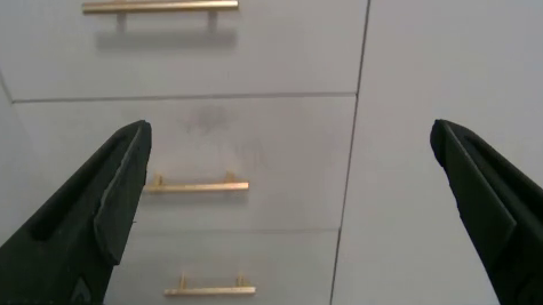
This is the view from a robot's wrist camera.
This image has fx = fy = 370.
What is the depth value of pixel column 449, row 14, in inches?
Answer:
14.7
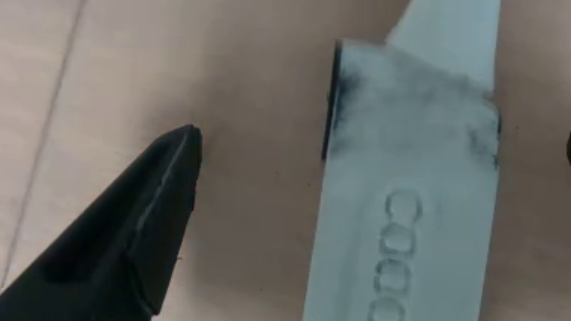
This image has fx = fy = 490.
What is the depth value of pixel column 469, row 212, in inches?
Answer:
4.2
